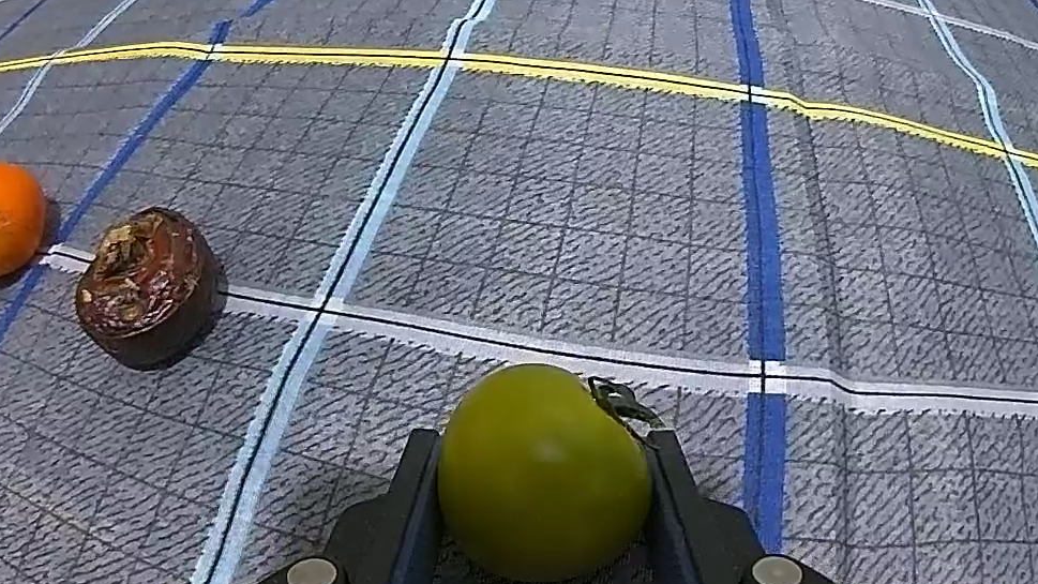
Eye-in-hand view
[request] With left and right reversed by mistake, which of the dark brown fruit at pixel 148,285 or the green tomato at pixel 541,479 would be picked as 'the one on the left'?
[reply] The green tomato.
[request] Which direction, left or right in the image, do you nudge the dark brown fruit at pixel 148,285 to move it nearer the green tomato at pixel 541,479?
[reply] Right.
